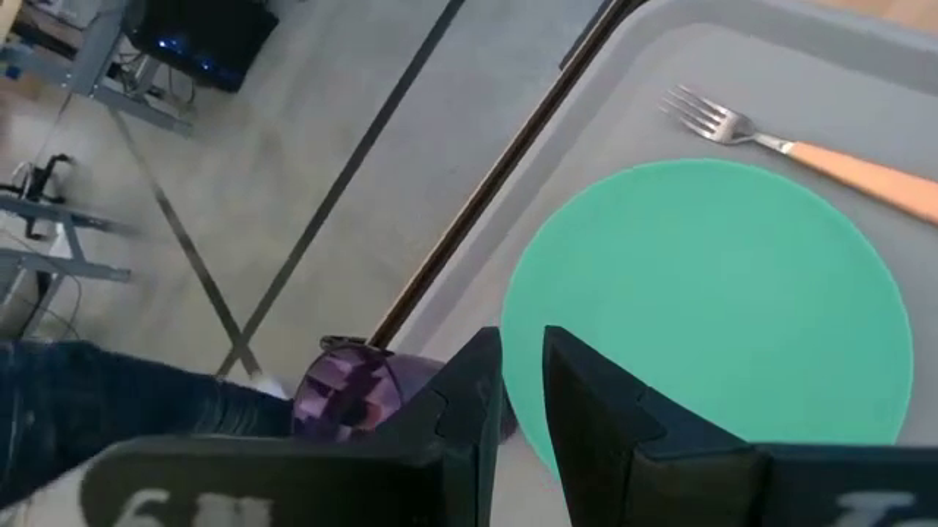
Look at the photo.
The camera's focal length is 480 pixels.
**If the camera had to face the fork at (x=721, y=125) squarely, which way would it rotate, right or left?**
right

**From the camera's view, which way would the fork at (x=721, y=125) have to be slid to move it away from the gripper, right or left?**
right

